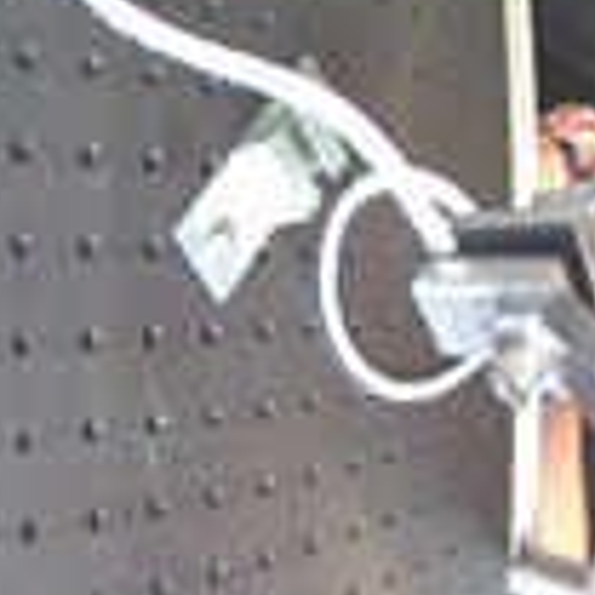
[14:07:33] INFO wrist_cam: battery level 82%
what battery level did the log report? the log reported a battery level of 82%.
Determine the distance from the point at (334,517) to the small metal fixture at (254,185). Use centimetres. Reply in plain English. About 11.8 centimeters.
Depth check: is the point at (277,140) in front of the point at (426,546) from the camera's point of view? Answer yes or no. Yes
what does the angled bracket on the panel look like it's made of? it looks like it's made of metal.
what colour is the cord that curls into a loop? white
camera to the small metal fixture at (254,185) distance pls
Use centimetres. Reply in plain English. Estimated at 23.7 centimeters.
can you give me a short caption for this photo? looped cord by a dotted panel
